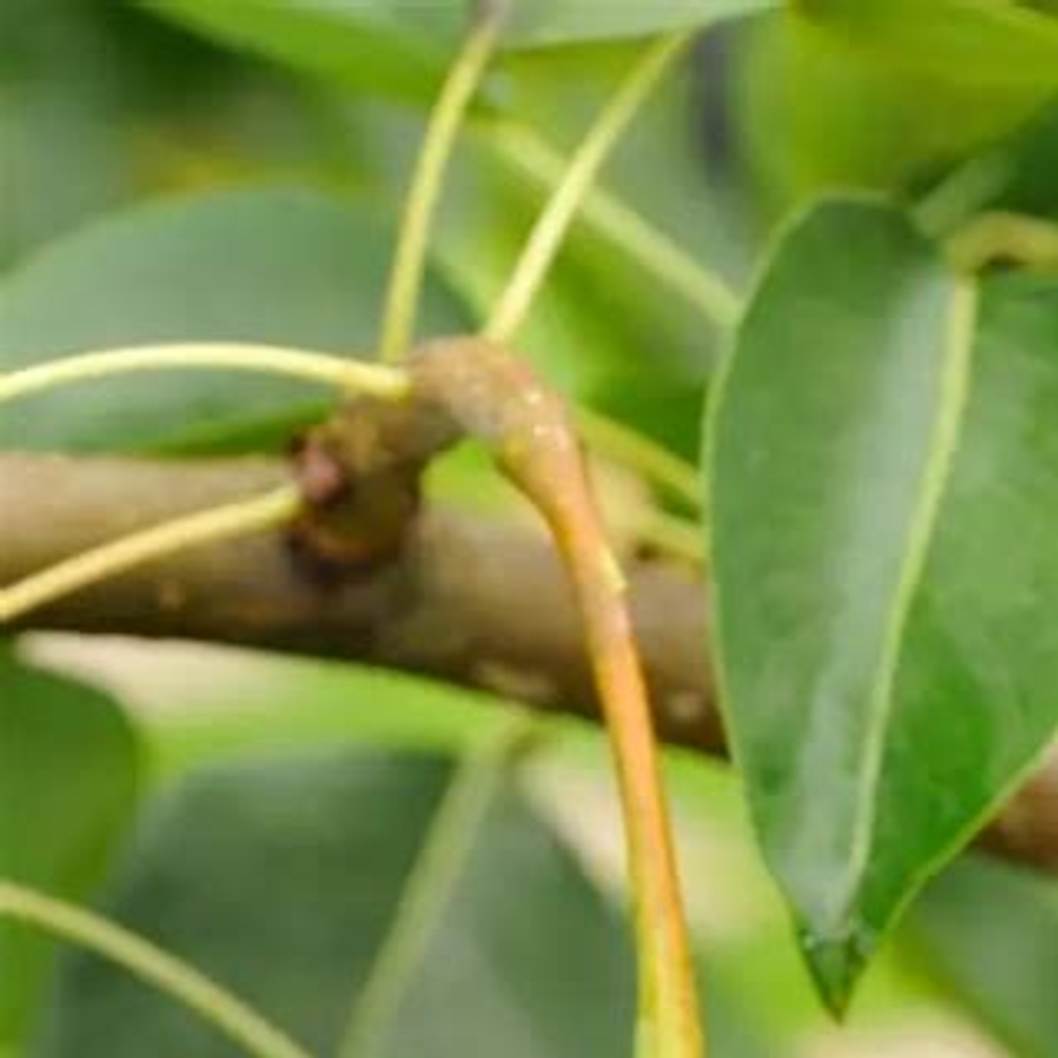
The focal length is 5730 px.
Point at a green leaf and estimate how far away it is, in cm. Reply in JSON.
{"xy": [936, 545], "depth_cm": 44.2}
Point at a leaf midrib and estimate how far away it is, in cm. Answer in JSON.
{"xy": [913, 572], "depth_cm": 43.9}
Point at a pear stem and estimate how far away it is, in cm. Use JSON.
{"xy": [625, 708], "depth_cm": 40.7}
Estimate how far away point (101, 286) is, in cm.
50.7
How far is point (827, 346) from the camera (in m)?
0.46
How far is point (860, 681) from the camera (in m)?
0.43
